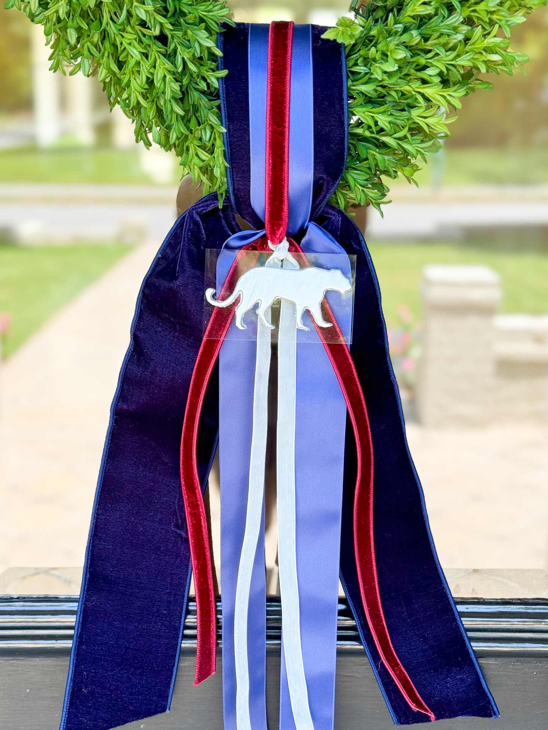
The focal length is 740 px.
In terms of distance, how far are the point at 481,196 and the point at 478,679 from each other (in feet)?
18.6

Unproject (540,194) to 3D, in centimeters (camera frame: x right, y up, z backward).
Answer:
(207, 133, -577)

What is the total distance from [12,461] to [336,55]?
2.29 m

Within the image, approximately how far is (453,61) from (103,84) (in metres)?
0.31

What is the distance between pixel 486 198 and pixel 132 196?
2.85 metres

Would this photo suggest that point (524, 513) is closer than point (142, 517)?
No

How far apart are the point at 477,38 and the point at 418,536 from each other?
49cm

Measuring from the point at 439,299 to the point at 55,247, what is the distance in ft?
12.2

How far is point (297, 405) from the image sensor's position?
731 millimetres

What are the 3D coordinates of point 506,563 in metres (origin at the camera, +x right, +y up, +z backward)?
(0.62, -0.53, -1.99)

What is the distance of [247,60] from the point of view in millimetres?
650

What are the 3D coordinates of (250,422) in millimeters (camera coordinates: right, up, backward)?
(-24, -58, -746)

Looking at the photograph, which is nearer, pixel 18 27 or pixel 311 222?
pixel 311 222

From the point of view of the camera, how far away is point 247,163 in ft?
2.17

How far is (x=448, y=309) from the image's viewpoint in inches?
115

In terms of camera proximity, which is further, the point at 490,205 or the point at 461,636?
the point at 490,205

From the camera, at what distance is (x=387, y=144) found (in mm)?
678

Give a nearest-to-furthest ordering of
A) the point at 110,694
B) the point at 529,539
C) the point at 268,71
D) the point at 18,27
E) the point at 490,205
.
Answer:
the point at 268,71 → the point at 110,694 → the point at 529,539 → the point at 18,27 → the point at 490,205

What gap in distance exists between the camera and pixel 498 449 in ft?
9.21

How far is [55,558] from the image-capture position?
1.97 metres

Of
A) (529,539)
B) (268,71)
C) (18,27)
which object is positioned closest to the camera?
(268,71)

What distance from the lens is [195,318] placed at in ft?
2.43

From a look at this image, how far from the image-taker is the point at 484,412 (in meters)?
3.04
